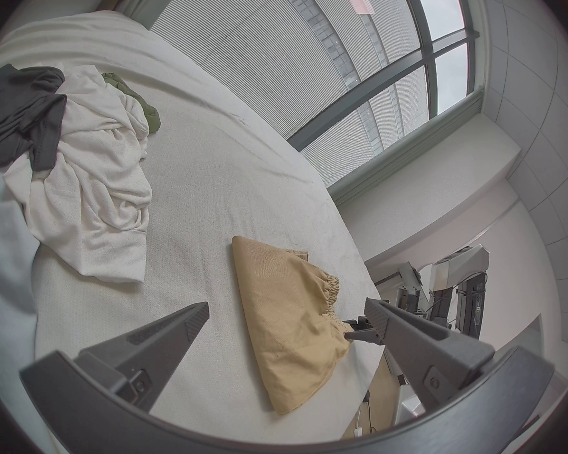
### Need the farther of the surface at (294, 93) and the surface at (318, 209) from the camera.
the surface at (294, 93)

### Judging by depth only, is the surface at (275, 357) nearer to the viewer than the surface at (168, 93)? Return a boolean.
true

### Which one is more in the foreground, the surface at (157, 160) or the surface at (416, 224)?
the surface at (157, 160)

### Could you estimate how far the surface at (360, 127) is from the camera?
130.1 centimetres

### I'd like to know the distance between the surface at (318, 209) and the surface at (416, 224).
154.2 centimetres

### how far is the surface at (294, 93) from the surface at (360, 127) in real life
68.8 centimetres

